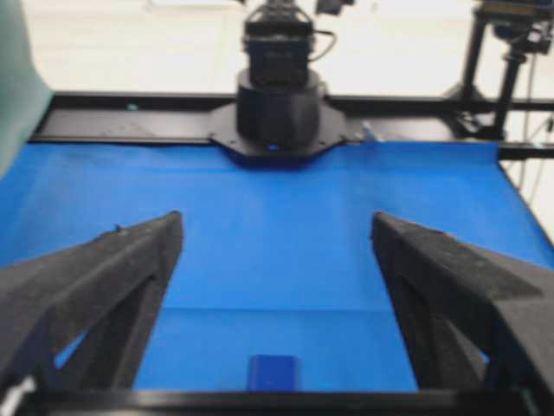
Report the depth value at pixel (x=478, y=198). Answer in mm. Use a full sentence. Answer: Along the camera's viewing axis, pixel (x=478, y=198) is 698 mm out.
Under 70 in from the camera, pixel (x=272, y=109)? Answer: yes
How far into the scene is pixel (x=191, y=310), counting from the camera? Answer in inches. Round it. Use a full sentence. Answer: In camera coordinates, pixel (x=191, y=310) has a depth of 21 in.
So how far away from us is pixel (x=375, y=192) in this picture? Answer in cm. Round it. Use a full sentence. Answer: Pixel (x=375, y=192) is at a depth of 71 cm.
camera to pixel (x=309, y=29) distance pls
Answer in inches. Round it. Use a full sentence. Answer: Pixel (x=309, y=29) appears at a camera distance of 28 in.
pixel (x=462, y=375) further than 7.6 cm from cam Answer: yes
